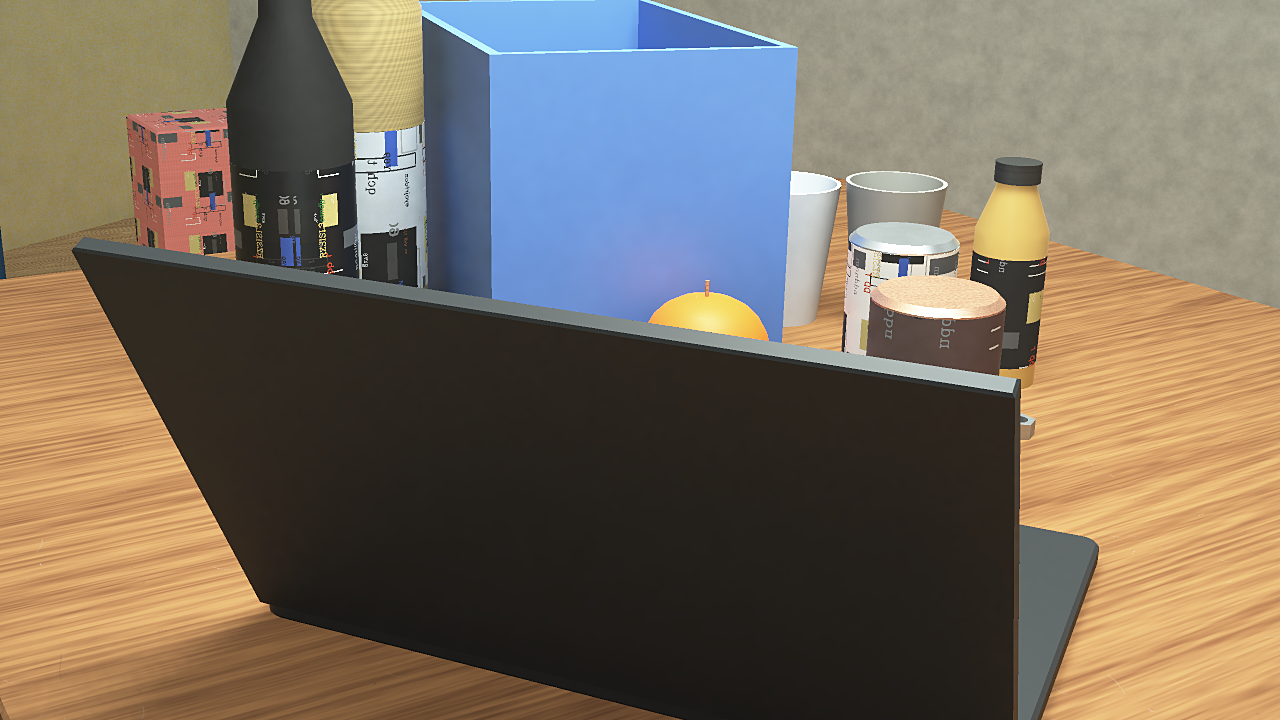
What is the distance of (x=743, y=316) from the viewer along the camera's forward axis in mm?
945

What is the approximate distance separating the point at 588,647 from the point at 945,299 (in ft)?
1.05

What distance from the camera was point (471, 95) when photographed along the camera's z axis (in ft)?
3.19

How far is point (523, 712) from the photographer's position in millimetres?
641

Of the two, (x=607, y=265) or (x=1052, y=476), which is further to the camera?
(x=607, y=265)

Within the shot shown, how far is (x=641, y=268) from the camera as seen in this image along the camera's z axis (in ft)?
3.26

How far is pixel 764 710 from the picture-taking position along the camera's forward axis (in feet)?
2.00

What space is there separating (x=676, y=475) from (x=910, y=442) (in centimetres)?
9.0

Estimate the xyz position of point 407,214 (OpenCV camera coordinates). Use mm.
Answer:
(-159, -99, 1056)

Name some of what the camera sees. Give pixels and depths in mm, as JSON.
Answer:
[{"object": "laptop", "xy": [606, 494], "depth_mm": 548}]

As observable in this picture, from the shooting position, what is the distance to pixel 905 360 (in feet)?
2.74

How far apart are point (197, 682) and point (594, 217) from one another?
0.42m

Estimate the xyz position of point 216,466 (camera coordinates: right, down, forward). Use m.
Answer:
(-0.175, 0.044, 0.640)

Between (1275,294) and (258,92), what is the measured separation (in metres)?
3.52

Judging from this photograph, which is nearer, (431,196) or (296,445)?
(296,445)

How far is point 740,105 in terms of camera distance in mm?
979

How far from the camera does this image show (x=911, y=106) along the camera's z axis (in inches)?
166.36

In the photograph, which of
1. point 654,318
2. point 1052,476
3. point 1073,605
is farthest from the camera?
point 654,318
